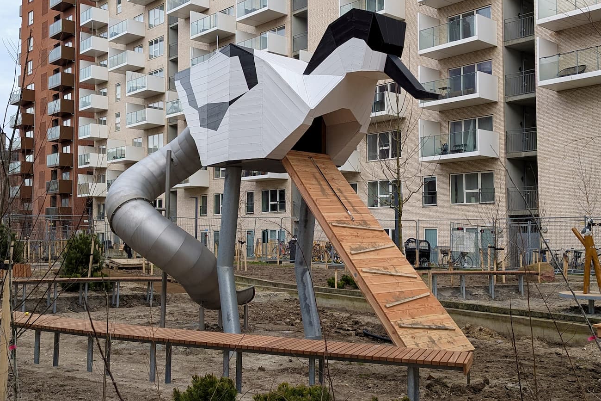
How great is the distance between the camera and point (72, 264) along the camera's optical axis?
56.5ft

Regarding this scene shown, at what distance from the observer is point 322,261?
31.9 meters

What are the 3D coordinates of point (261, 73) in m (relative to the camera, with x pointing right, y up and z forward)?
(-0.62, 1.98, 9.84)

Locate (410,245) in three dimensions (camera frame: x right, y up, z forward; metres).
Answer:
(4.79, -1.98, 27.71)

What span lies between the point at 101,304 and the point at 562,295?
11614 millimetres

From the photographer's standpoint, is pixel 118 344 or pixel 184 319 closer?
pixel 118 344

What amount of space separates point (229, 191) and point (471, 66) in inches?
888

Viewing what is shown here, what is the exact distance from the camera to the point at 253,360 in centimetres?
999

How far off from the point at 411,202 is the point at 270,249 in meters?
8.23

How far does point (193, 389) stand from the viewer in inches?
234

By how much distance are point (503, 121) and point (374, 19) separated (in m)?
21.7

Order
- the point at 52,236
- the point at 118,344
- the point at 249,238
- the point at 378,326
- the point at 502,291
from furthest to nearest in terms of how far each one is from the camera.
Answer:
1. the point at 249,238
2. the point at 52,236
3. the point at 502,291
4. the point at 378,326
5. the point at 118,344

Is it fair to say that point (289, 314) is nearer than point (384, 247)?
No

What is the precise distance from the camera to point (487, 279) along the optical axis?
20424 mm

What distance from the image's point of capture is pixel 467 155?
28458 mm

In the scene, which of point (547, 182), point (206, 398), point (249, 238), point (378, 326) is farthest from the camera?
point (249, 238)

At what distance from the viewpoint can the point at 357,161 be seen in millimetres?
33909

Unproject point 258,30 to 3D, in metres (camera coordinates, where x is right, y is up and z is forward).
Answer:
(-2.75, 11.09, 41.06)

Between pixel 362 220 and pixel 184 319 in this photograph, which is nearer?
pixel 362 220

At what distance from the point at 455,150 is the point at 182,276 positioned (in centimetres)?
2114

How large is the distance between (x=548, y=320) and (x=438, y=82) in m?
20.6

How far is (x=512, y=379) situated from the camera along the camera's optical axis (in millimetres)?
8417

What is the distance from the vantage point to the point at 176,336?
25.6 feet
